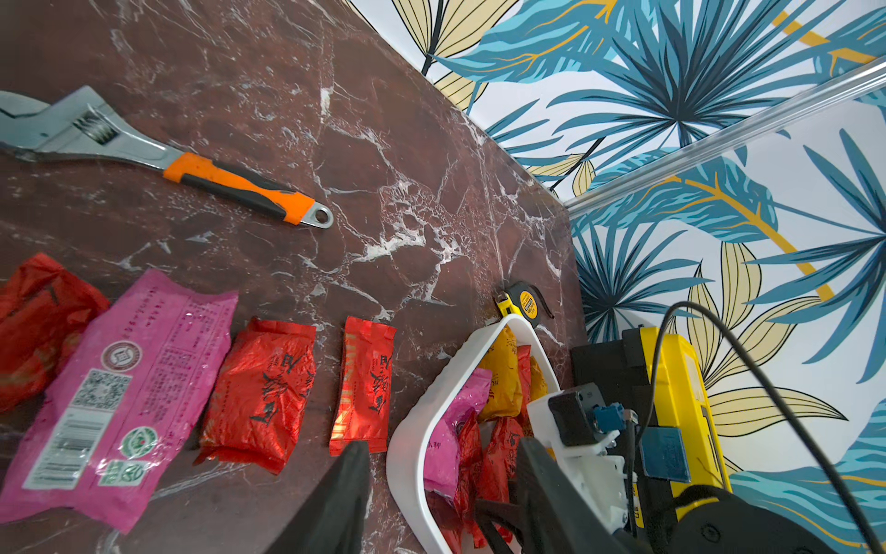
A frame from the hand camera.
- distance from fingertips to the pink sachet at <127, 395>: 18.1 cm
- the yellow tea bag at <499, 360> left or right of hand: Right
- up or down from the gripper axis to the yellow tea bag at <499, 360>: Down
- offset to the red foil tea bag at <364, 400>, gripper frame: 6.8 cm to the left, then 12.8 cm down, then 13.6 cm forward
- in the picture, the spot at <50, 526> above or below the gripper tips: Below
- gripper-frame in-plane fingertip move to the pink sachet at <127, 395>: 16.7 cm to the left, then 3.9 cm down
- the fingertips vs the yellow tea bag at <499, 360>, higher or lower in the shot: Lower
